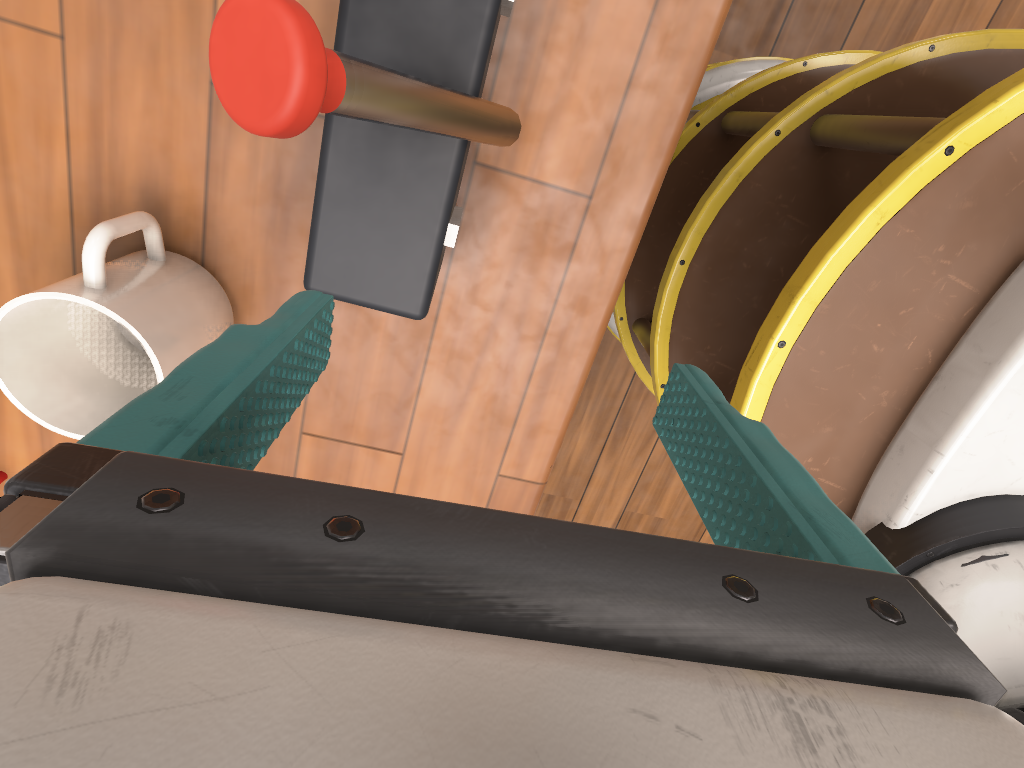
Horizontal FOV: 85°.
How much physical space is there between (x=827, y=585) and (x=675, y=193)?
0.786 meters

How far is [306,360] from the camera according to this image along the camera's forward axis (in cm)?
15.3

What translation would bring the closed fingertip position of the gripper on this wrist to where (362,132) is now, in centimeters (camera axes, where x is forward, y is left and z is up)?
(8.8, 6.9, 11.5)

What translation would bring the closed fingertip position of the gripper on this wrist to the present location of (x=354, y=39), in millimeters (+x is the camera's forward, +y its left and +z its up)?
(70, 68, 150)

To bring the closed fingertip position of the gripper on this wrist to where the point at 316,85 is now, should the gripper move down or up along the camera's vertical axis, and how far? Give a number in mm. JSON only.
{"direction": "up", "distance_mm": 81}

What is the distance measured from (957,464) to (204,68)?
1.871 feet

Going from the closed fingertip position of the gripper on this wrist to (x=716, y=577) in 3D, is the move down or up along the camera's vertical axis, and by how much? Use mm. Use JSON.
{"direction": "down", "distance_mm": 32}

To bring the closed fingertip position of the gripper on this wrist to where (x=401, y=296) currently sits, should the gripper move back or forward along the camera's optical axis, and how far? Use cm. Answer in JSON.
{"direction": "forward", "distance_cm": 12.5}

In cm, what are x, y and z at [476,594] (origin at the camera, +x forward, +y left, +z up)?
(6.2, 0.4, -2.3)

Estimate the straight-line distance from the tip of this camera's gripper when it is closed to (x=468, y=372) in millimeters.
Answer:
293

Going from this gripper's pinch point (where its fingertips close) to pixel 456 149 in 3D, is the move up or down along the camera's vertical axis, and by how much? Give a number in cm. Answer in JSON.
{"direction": "up", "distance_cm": 10.9}

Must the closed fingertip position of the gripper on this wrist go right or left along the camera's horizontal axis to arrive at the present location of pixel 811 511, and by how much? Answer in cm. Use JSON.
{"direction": "right", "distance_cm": 6.4}

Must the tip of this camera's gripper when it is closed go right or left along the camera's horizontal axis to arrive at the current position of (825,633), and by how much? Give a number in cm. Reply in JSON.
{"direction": "right", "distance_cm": 4.1}

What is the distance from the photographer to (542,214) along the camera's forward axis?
42.1 cm

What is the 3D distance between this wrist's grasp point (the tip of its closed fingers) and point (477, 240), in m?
0.263

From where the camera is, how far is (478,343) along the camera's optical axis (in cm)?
46.5

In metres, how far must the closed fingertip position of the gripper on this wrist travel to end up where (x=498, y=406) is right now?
0.308

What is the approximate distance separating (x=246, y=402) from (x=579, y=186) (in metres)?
0.350

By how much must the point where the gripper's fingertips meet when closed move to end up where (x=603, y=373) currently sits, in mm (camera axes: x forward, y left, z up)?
(1212, -231, 19)

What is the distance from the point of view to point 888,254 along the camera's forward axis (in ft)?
1.199
